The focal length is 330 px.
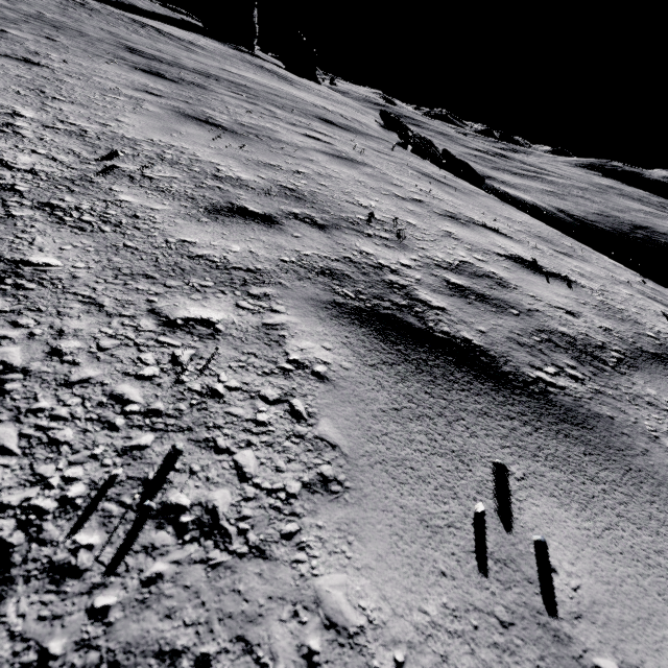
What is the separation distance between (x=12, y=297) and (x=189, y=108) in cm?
461

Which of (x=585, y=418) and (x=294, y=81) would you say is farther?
(x=294, y=81)

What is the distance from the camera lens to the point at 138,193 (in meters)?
1.80

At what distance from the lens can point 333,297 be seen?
1470 mm

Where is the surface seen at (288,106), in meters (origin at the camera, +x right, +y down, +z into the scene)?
(-1.20, -6.00, 8.82)

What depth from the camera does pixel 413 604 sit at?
629 millimetres

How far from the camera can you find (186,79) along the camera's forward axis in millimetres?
7289

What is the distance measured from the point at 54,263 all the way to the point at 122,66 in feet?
24.6

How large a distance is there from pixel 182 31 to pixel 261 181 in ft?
137

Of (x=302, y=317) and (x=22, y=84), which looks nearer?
(x=302, y=317)

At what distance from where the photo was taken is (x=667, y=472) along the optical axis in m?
1.13

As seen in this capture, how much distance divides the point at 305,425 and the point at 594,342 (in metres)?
1.81

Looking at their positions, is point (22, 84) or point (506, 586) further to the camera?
point (22, 84)

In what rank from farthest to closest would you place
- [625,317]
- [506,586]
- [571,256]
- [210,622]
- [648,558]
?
[571,256] → [625,317] → [648,558] → [506,586] → [210,622]

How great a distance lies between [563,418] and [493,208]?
17.9 feet

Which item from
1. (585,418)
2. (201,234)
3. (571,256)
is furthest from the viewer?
(571,256)

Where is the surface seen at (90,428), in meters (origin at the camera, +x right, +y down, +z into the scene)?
(-0.53, 0.21, 0.73)

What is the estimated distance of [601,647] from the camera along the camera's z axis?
66 cm

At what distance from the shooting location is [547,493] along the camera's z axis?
0.93 m

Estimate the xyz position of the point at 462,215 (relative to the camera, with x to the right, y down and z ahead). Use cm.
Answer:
(143, -132, 371)

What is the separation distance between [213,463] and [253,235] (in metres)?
1.32

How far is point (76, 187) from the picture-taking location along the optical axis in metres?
1.66

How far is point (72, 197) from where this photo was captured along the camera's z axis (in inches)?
61.5
